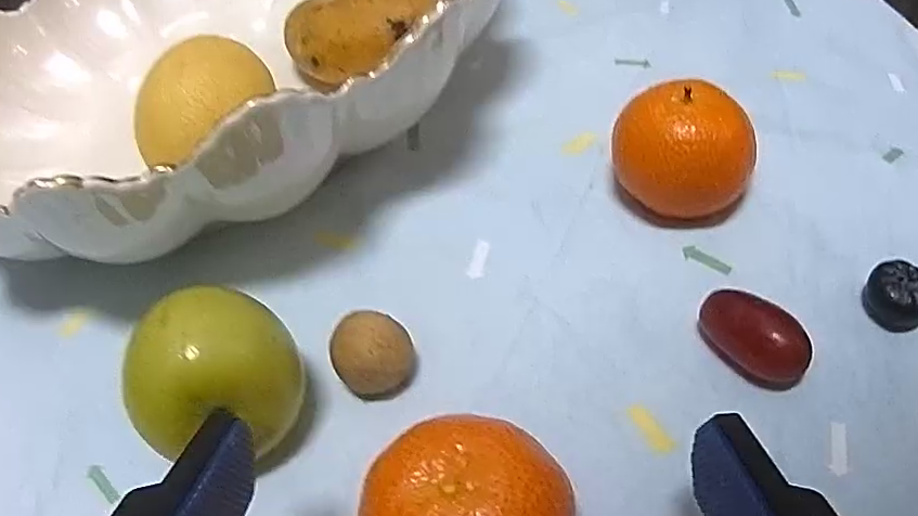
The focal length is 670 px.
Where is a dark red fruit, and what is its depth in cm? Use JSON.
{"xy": [753, 339], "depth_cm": 15.8}
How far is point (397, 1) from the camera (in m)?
0.245
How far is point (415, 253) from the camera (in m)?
0.212
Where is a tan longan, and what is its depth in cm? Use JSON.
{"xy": [374, 353], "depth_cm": 16.9}
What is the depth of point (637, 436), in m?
0.158
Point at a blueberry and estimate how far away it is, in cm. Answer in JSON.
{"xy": [900, 296], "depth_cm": 15.9}
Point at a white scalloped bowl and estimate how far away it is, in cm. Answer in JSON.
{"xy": [47, 72], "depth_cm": 29.1}
